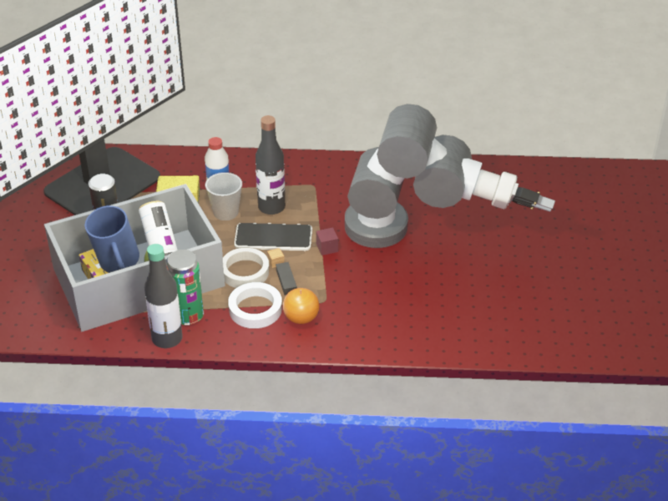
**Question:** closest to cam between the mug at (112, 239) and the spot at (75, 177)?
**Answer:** The mug at (112, 239).

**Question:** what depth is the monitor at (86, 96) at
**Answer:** 2.53 metres.

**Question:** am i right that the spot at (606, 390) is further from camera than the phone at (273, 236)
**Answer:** Yes.

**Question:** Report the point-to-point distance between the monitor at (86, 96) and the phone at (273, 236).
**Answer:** 0.49 metres.

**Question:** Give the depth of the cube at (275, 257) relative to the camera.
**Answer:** 2.49 metres.

